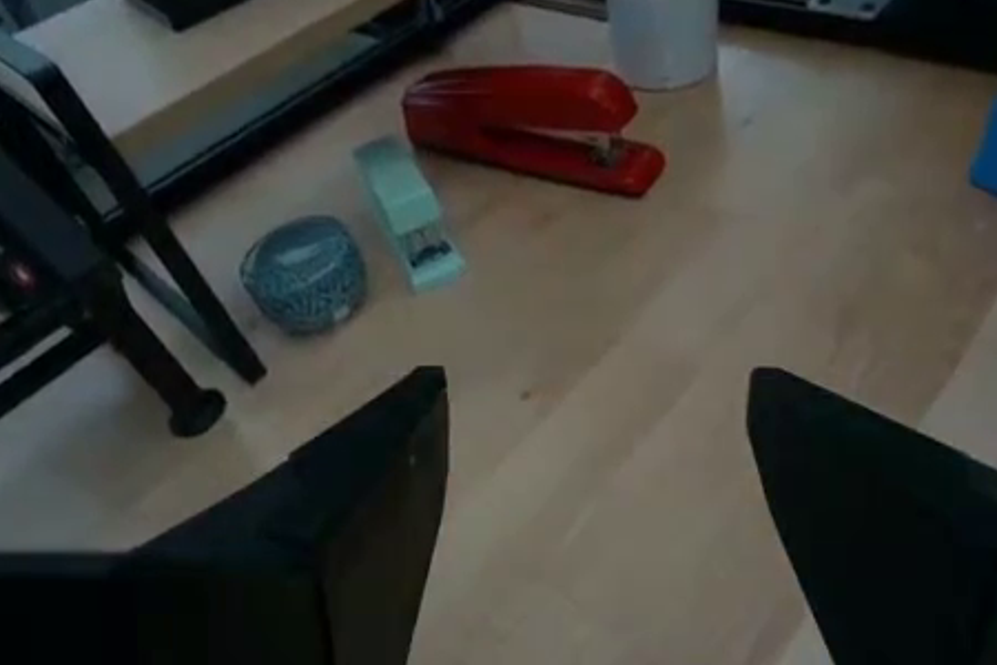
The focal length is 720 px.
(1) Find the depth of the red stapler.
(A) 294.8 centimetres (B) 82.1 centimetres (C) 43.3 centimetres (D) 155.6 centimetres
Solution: C
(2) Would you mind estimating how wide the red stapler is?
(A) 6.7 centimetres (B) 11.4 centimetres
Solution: A
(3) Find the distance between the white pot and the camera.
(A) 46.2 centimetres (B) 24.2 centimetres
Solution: A
